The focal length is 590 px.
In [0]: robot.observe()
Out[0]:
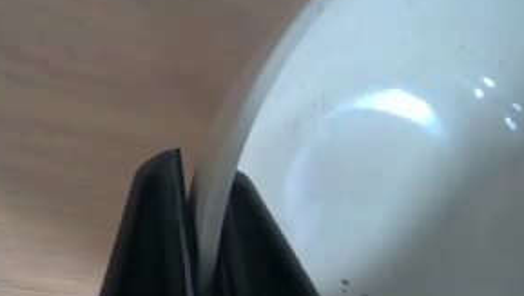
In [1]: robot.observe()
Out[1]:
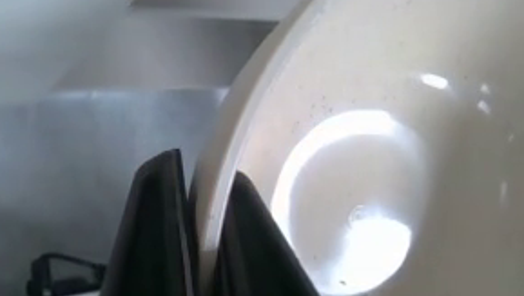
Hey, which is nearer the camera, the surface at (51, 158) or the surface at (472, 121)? The surface at (472, 121)
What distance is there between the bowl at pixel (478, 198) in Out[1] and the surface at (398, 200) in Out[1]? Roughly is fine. 2 centimetres
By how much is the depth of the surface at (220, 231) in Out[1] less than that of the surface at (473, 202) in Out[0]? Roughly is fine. 10 centimetres
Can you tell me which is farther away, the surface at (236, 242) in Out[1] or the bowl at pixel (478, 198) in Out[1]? The bowl at pixel (478, 198) in Out[1]
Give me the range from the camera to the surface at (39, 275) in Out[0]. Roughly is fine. 14 centimetres
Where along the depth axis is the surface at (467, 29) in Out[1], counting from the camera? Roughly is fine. 17 centimetres
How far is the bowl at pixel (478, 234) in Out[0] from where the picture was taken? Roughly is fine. 20 centimetres
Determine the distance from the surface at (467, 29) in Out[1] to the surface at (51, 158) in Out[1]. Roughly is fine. 78 centimetres
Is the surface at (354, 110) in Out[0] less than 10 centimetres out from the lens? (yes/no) No
